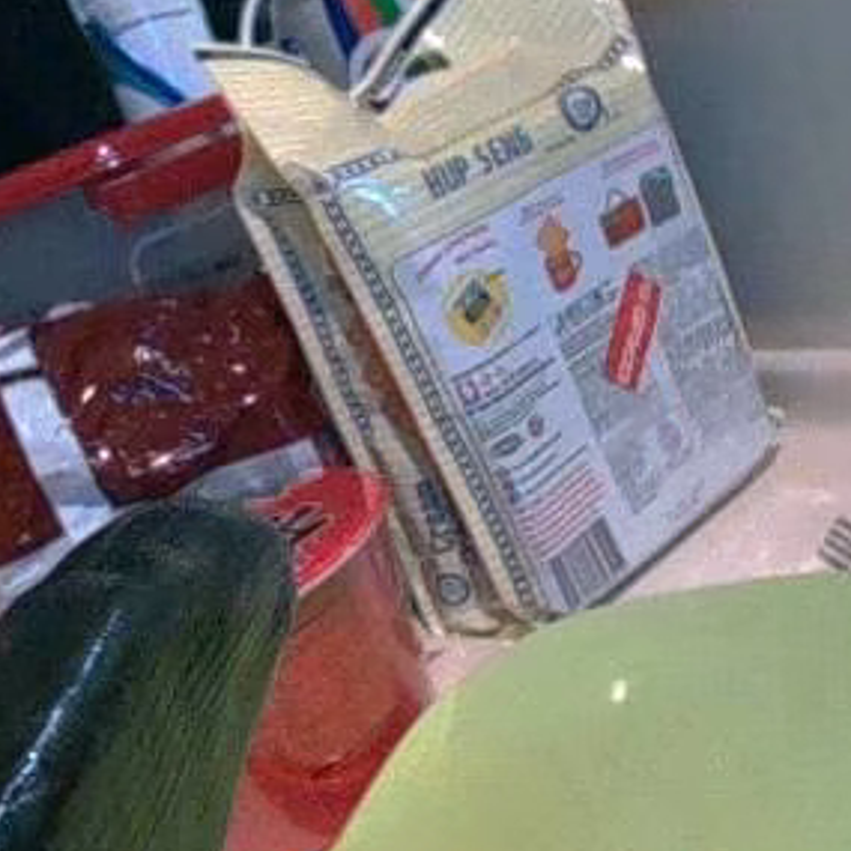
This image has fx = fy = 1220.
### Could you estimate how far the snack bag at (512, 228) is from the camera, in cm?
The camera is 40.5 cm from the snack bag at (512, 228).

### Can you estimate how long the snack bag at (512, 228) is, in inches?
My estimate is 8.3 in.

